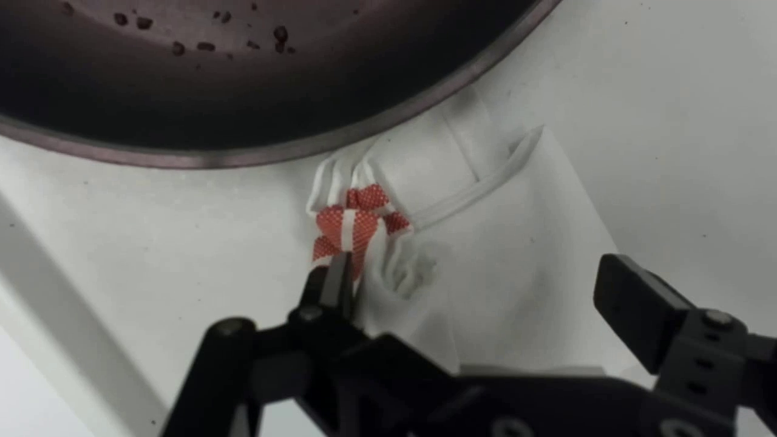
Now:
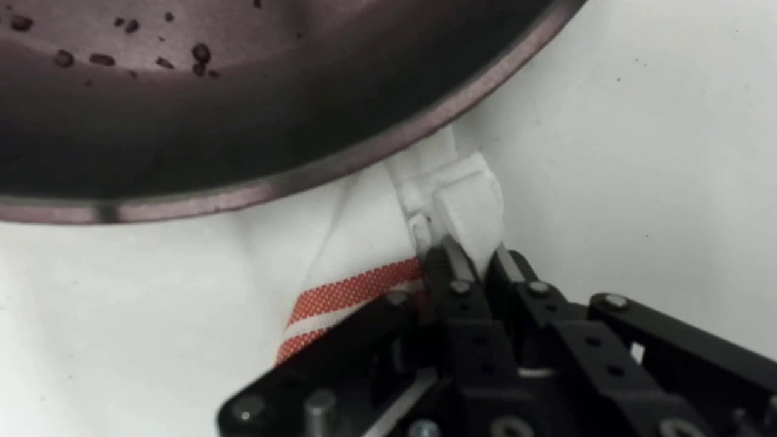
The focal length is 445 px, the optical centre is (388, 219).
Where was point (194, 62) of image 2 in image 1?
[275, 41]
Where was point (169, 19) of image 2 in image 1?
[254, 8]
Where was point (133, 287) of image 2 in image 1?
[241, 226]
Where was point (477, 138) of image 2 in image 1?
[506, 85]
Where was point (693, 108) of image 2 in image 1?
[694, 42]
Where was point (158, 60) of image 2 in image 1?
[247, 43]
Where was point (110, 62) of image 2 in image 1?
[212, 47]
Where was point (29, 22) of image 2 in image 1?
[150, 21]
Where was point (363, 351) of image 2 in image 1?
on the gripper
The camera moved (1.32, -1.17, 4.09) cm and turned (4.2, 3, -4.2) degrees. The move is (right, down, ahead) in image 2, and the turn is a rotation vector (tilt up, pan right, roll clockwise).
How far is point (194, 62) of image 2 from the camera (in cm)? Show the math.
Same point in image 1: (275, 41)
Lens distortion: small
Without the rotation = (275, 41) rotated by (-4.2, -3, 4.2) degrees = (265, 67)
Parallax in x = 265 - 194 = 71 px
Pixels from centre = 265 - 388 = -123 px
Depth = (focal length * move right - pixels from centre * move ahead) / parallax = (445 * 1.32 - (-123) * 4.09) / 71 = (587.4 - (-503.07)) / 71 = 1090.47 / 71 = 15.4 cm
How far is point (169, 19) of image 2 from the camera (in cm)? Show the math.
Same point in image 1: (254, 8)
Lens distortion: small
Without the rotation = (254, 8) rotated by (-4.2, -3, 4.2) degrees = (247, 34)
Parallax in x = 247 - 169 = 78 px
Pixels from centre = 247 - 388 = -141 px
Depth = (focal length * move right - pixels from centre * move ahead) / parallax = (445 * 1.32 - (-141) * 4.09) / 78 = (587.4 - (-576.69)) / 78 = 1164.09 / 78 = 14.9 cm
